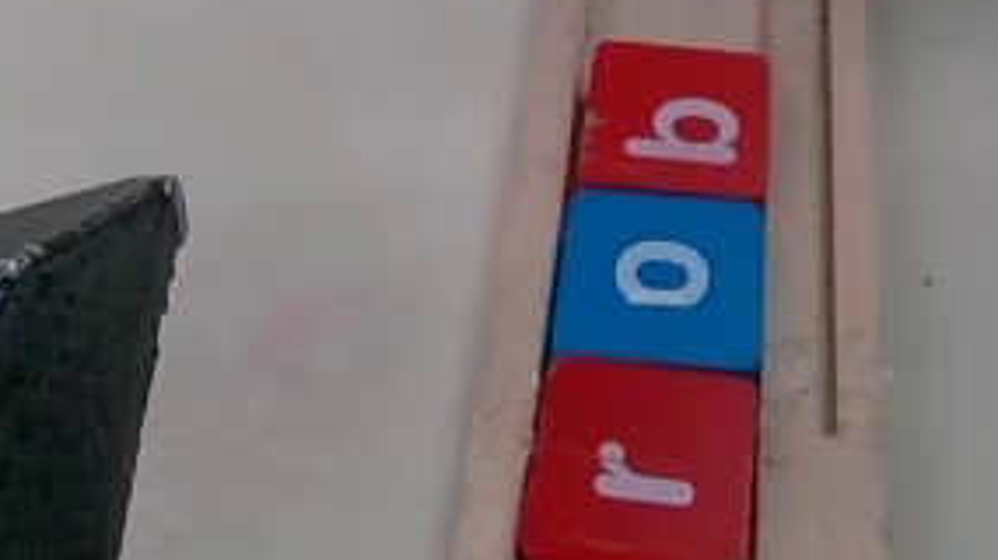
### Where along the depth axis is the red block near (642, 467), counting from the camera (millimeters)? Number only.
190

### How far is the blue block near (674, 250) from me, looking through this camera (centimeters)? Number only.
21.3

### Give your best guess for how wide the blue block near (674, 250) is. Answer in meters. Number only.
0.030

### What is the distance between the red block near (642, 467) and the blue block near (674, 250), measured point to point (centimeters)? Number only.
3.7

